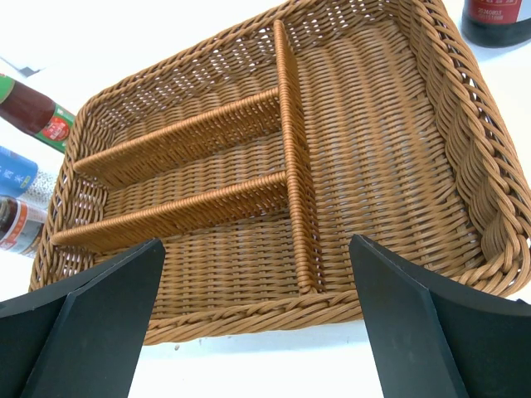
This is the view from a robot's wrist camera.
The left/right displacement of the brown wicker divided tray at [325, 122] relative to the tool tip is 6.0 centimeters to the right.
Looking down the gripper's axis, the fingertips are behind the brown wicker divided tray by 16.9 centimeters.
The gripper's remaining advance to be level with the sauce bottle at [26, 108] is 23.6 centimeters.
With respect to the gripper tips, the lateral displacement of the sauce bottle at [26, 108] is 26.4 centimeters to the left.
